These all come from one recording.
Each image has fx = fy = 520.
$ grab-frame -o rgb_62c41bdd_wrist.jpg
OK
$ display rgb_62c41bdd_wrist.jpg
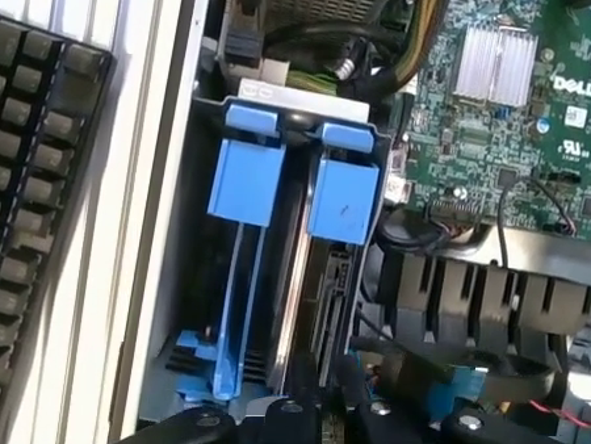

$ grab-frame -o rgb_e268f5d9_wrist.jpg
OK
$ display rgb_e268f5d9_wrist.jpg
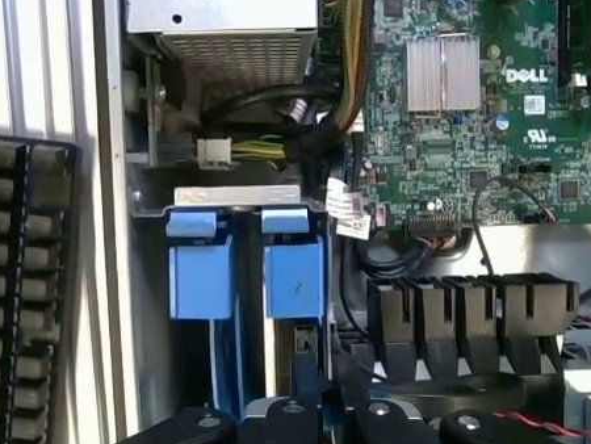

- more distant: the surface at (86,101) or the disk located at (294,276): surface at (86,101)
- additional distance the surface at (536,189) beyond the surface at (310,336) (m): 0.133
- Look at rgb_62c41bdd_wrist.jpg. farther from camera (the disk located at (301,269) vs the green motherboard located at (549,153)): green motherboard
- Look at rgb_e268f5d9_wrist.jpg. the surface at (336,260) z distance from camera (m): 0.328
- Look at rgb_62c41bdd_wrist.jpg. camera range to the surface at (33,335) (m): 0.325
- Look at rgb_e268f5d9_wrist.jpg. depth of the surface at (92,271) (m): 0.342
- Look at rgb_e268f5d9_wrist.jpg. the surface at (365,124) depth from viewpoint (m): 0.319
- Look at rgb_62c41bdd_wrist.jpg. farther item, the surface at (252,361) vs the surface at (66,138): surface at (66,138)
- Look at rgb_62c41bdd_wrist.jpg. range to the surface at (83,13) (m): 0.319
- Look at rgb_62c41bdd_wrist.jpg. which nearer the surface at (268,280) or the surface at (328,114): surface at (328,114)
